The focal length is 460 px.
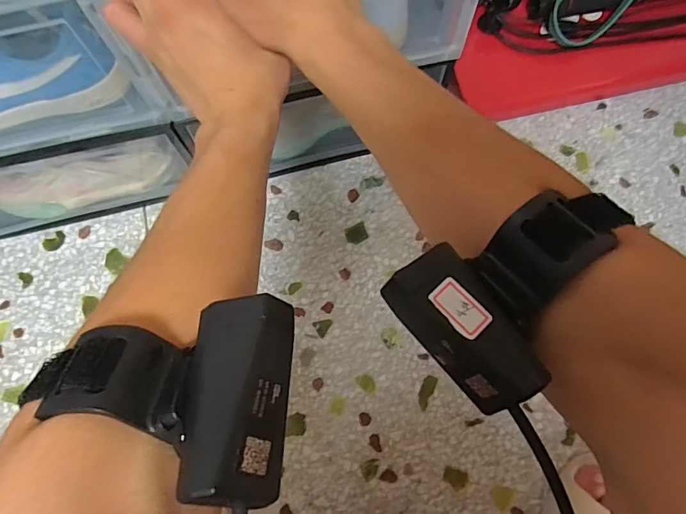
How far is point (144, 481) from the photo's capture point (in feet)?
0.515

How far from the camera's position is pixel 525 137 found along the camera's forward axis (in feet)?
2.323

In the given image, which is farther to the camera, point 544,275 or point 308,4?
point 308,4

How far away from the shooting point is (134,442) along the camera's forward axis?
161mm

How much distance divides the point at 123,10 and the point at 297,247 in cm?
39.0

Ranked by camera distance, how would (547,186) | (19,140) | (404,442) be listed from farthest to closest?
(404,442)
(19,140)
(547,186)

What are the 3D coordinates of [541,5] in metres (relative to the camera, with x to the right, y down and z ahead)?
(0.289, -0.368, 0.672)

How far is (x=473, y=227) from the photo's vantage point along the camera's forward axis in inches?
8.49

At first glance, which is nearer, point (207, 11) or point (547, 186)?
point (547, 186)

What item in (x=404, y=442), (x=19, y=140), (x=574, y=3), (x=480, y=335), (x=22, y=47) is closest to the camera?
(x=480, y=335)

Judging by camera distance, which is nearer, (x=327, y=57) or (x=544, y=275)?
(x=544, y=275)

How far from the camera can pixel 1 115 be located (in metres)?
0.487

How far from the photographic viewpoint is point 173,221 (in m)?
0.238

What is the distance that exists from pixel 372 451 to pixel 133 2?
52.9 cm

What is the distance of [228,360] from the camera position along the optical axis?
163mm

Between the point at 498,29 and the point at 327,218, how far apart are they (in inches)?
15.44

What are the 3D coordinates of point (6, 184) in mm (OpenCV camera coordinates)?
(-474, -102, 648)

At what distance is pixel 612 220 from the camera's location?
198 millimetres

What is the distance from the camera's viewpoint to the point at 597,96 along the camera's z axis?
0.734 metres

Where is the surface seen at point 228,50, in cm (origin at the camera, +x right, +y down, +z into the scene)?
(-7.2, -12.9, 28.8)

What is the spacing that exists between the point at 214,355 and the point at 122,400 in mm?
35

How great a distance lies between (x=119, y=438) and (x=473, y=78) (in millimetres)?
758

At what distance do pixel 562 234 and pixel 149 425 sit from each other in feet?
0.564
